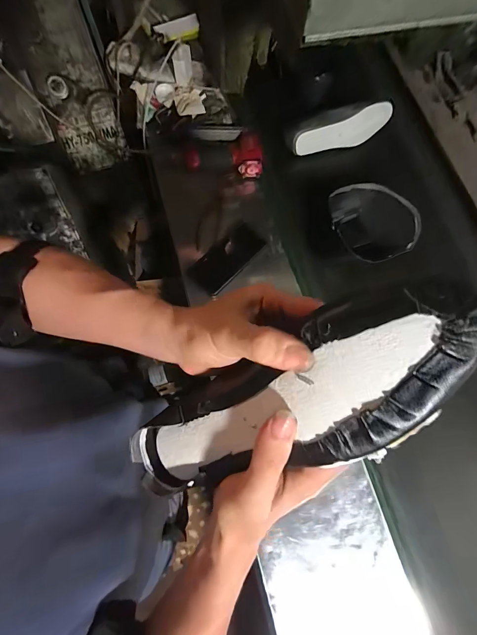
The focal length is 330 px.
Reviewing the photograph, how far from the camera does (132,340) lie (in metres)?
0.287

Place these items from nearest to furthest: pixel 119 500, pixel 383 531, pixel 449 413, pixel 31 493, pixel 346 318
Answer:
pixel 346 318
pixel 31 493
pixel 119 500
pixel 383 531
pixel 449 413

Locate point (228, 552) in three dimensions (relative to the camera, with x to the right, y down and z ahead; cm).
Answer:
(-0.7, 17.7, 24.9)

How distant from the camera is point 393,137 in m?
0.849

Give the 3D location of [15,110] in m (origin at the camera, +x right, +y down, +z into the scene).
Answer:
(-0.617, -0.574, 0.920)

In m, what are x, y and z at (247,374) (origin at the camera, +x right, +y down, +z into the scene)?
(0.006, 0.041, 0.242)

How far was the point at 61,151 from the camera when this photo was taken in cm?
95.5

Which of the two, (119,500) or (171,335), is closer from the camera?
(171,335)

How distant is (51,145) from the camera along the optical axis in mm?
924

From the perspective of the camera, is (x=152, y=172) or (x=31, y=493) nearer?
(x=31, y=493)

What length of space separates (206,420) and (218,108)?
0.863 metres

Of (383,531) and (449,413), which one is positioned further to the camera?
(449,413)

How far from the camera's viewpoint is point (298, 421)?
0.700 ft

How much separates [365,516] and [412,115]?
0.883m

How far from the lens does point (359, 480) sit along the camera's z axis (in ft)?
1.896

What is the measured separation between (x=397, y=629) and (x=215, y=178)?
90.6 centimetres

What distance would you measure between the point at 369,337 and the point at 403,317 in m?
0.021

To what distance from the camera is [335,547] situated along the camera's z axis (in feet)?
1.844

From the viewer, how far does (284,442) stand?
21.3 cm

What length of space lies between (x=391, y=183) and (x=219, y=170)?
485mm

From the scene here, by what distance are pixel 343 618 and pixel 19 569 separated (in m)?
0.563

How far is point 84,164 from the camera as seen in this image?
1.006 m

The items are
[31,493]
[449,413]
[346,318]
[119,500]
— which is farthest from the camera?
[449,413]
